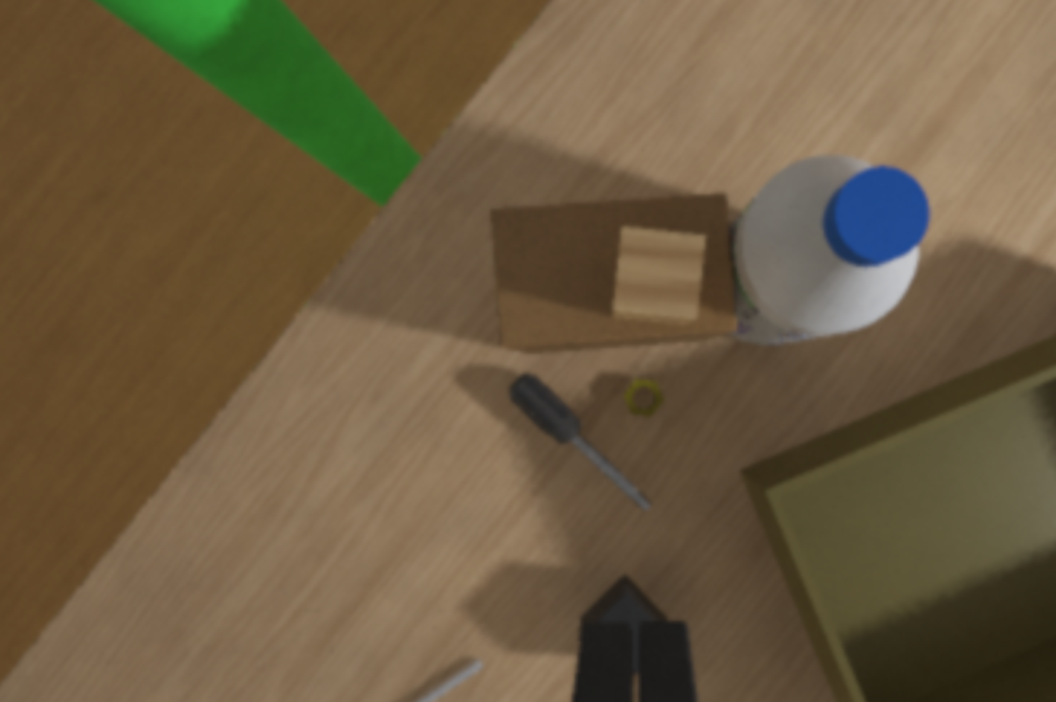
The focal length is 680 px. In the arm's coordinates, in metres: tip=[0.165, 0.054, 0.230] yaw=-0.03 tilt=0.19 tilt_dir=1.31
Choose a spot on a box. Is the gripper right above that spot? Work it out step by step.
Box: at (578, 274)
Going straight down, the gripper lands at: (619, 465)
Error right in the picture ~ -0.015 m
Error up in the picture ~ 0.093 m
Picture right, in the arm's axes = (cos(yaw), sin(yaw)) = (cos(-0.03), sin(-0.03)) = (1.000, -0.030)
Picture up, in the arm's axes = (-sin(yaw), cos(yaw)) = (0.030, 1.000)
Move = error right * picture right + error up * picture up = -0.015 * (1.000, -0.030) + 0.093 * (0.030, 1.000) = (-0.012, 0.093) m
Target = tip + move = (0.165, 0.054) + (-0.012, 0.093) = (0.153, 0.147) m
Distance to move = sqrt((-0.012)**2 + 0.093**2) = 0.094 m
Lined up (within 0.02 m)? 0.094 >= 0.02, so no
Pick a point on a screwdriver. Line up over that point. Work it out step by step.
Screwdriver: at (567, 427)
Going straight down, the gripper lands at: (619, 465)
Error right in the picture ~ -0.028 m
Error up in the picture ~ 0.023 m
Picture right, in the arm's axes = (cos(yaw), sin(yaw)) = (cos(-0.03), sin(-0.03)) = (1.000, -0.030)
Picture up, in the arm's axes = (-sin(yaw), cos(yaw)) = (0.030, 1.000)
Move = error right * picture right + error up * picture up = -0.028 * (1.000, -0.030) + 0.023 * (0.030, 1.000) = (-0.027, 0.024) m
Target = tip + move = (0.165, 0.054) + (-0.027, 0.024) = (0.138, 0.078) m
Distance to move = sqrt((-0.027)**2 + 0.024**2) = 0.036 m
Lined up before the move (within 0.02 m)? 0.036 >= 0.02, so no
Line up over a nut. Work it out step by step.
Nut: at (648, 410)
Going straight down, the gripper lands at: (619, 465)
Error right in the picture ~ 0.016 m
Error up in the picture ~ 0.030 m
Picture right, in the arm's axes = (cos(yaw), sin(yaw)) = (cos(-0.03), sin(-0.03)) = (1.000, -0.030)
Picture up, in the arm's axes = (-sin(yaw), cos(yaw)) = (0.030, 1.000)
Move = error right * picture right + error up * picture up = 0.016 * (1.000, -0.030) + 0.030 * (0.030, 1.000) = (0.017, 0.030) m
Target = tip + move = (0.165, 0.054) + (0.017, 0.030) = (0.182, 0.084) m
Distance to move = sqrt(0.017**2 + 0.030**2) = 0.034 m
Lined up before the move (within 0.02 m)? 0.034 >= 0.02, so no
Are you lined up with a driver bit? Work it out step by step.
Driver bit: at (430, 697)
Going straight down, the gripper lands at: (619, 465)
Error right in the picture ~ -0.107 m
Error up in the picture ~ -0.123 m
Picture right, in the arm's axes = (cos(yaw), sin(yaw)) = (cos(-0.03), sin(-0.03)) = (1.000, -0.030)
Picture up, in the arm's axes = (-sin(yaw), cos(yaw)) = (0.030, 1.000)
Move = error right * picture right + error up * picture up = -0.107 * (1.000, -0.030) + (-0.123) * (0.030, 1.000) = (-0.111, -0.120) m
Target = tip + move = (0.165, 0.054) + (-0.111, -0.120) = (0.054, -0.066) m
Distance to move = sqrt((-0.111)**2 + (-0.120)**2) = 0.163 m
Lined up (within 0.02 m)? 0.163 >= 0.02, so no
